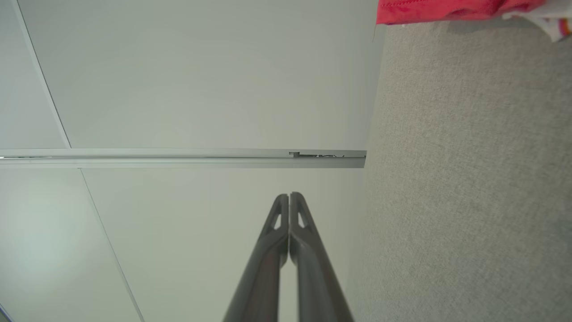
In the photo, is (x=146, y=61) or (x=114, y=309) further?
(x=114, y=309)

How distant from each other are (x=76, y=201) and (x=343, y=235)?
84.0cm

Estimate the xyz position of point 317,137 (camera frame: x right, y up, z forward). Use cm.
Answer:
(9.1, 11.7, 62.2)

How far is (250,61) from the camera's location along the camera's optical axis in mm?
551

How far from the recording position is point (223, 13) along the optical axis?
51.4cm

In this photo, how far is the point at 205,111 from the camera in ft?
1.947

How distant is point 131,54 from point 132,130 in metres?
0.196

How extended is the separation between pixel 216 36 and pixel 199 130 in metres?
0.237

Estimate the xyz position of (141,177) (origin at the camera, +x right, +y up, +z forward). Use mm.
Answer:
(-413, 3, 628)

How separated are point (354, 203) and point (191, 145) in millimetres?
520

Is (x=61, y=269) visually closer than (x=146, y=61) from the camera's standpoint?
No

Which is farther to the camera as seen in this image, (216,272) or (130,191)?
(216,272)

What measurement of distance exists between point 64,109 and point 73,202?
10.78 inches

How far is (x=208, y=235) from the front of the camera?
2.322 feet

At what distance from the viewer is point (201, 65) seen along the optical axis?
0.554 metres

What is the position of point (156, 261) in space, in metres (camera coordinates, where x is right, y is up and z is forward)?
(-0.441, -0.282, 0.741)

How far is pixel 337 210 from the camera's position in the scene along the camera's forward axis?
69.8cm

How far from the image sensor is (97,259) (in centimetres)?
70.2

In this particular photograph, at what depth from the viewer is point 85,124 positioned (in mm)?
604

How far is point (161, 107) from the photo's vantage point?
0.590 meters

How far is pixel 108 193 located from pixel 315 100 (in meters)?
0.657
